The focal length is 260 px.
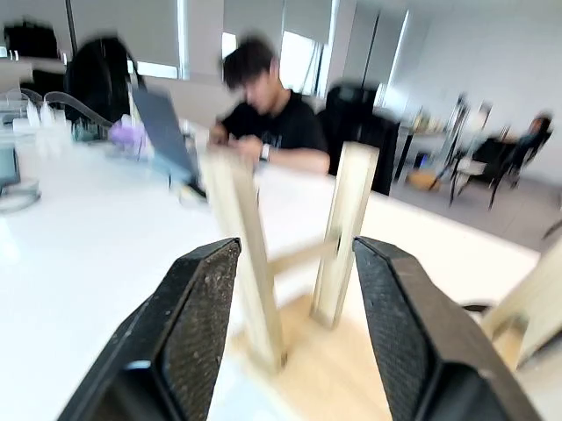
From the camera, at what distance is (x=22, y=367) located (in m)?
0.251

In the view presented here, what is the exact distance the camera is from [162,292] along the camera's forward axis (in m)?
0.064

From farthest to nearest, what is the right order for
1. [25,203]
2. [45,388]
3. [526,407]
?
1. [25,203]
2. [45,388]
3. [526,407]

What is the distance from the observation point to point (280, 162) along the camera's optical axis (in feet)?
3.065

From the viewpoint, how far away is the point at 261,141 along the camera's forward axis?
102.1 centimetres

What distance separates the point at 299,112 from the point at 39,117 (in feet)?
3.148

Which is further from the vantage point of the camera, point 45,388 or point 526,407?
point 45,388

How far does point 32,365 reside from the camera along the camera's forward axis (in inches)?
10.04

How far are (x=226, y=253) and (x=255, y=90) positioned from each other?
0.986 metres

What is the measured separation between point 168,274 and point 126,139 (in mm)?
1033

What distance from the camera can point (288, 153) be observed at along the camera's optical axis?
3.068 ft

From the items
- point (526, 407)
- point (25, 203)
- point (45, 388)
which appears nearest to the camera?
point (526, 407)

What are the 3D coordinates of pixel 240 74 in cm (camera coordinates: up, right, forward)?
(52.1, -16.6, 90.4)

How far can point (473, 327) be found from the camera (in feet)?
0.183

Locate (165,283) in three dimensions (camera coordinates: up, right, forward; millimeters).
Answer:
(-14, -31, 67)

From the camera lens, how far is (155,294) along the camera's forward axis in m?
0.064

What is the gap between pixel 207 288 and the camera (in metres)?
0.073

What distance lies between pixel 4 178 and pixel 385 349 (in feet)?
2.718

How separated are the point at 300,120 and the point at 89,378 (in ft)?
3.315

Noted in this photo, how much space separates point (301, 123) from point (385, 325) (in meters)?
0.982

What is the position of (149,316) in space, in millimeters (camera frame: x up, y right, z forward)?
(-19, -31, 59)

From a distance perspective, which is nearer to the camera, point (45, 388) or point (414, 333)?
point (414, 333)

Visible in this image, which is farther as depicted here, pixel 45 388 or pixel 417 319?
pixel 45 388
